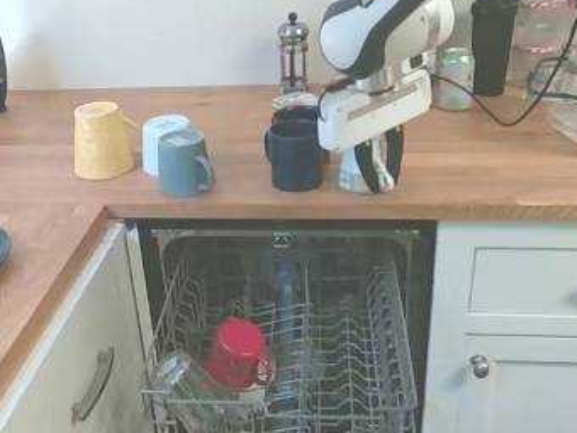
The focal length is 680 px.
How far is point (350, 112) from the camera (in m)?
0.96
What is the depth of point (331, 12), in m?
0.81
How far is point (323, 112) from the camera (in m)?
0.94
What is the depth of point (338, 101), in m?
0.94
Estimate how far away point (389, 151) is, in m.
1.03
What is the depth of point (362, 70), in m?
0.81
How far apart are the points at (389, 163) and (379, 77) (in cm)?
16.3
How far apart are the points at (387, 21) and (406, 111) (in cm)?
28.6
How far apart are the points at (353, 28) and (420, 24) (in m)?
0.09
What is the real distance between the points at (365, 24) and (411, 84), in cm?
26.3
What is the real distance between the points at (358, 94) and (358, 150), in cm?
9.7
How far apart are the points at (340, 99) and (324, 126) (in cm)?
4.3
